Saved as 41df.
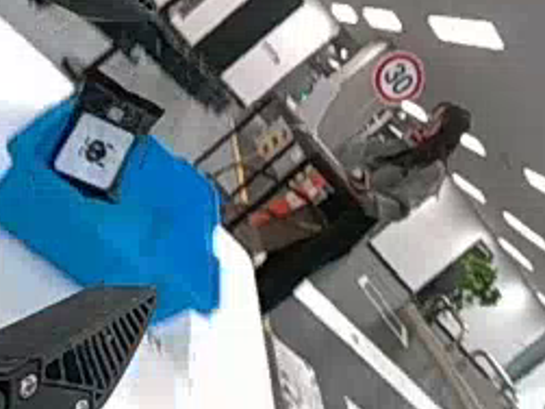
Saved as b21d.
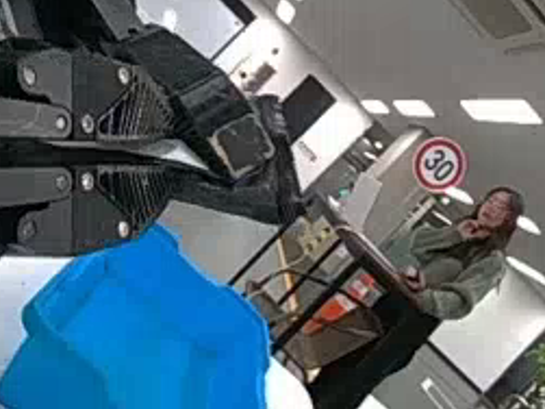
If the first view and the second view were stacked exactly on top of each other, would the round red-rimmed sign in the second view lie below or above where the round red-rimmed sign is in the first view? Below
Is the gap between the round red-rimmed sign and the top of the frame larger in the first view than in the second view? No
